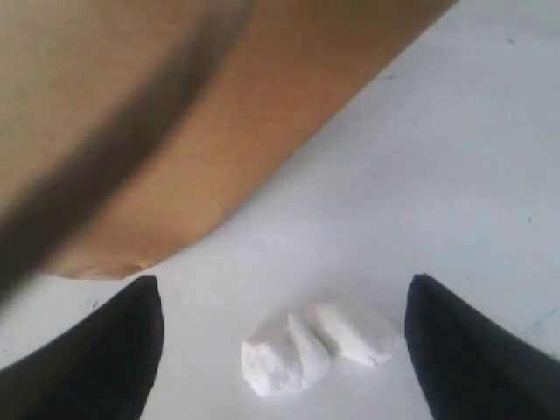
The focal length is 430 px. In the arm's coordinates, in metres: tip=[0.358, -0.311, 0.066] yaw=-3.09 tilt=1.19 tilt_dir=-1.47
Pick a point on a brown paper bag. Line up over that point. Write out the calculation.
Brown paper bag: at (304, 54)
Spot straight below the gripper: (299, 382)
Offset right in the picture ≈ 0.011 m
Offset up in the picture ≈ 0.029 m
Picture right, in the arm's axes = (cos(yaw), sin(yaw)) = (cos(-3.09), sin(-3.09)) = (-0.999, -0.052)
Picture up, in the arm's axes = (-sin(yaw), cos(yaw)) = (0.052, -0.999)
Move = offset right * picture right + offset up * picture up = 0.011 * (-0.999, -0.052) + 0.029 * (0.052, -0.999) = (-0.009, -0.030) m
Target = tip + move = (0.358, -0.311) + (-0.009, -0.030) = (0.349, -0.341) m
Length of the move = sqrt((-0.009)^2 + (-0.030)^2) = 0.031 m
Already lined up (within 0.02 m)? 0.031 >= 0.02, so no
